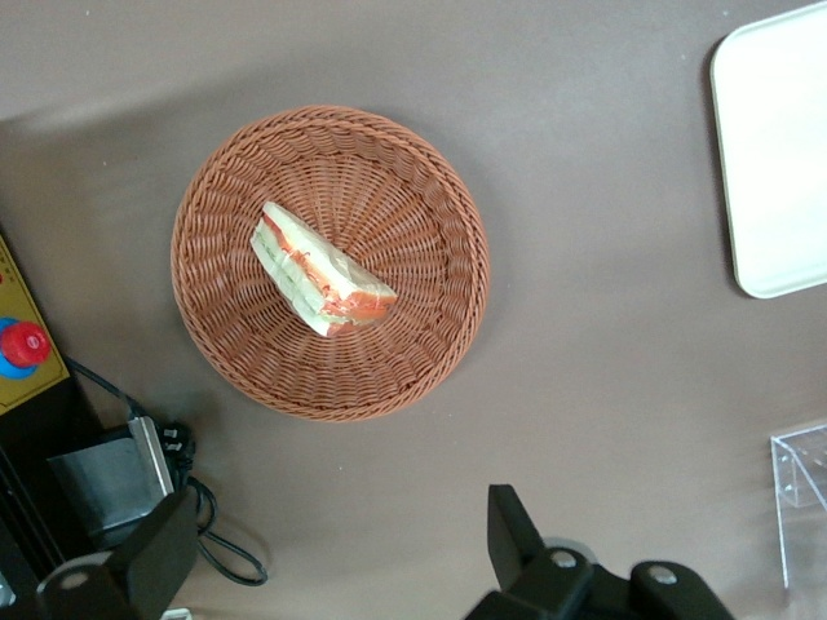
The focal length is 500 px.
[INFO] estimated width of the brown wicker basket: 0.288 m
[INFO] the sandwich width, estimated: 0.060 m
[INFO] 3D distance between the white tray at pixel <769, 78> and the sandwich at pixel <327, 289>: 0.461 m
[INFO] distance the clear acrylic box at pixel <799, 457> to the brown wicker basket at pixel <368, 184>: 0.581 m
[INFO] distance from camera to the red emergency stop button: 0.469 m
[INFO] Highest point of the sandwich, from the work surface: 0.128 m
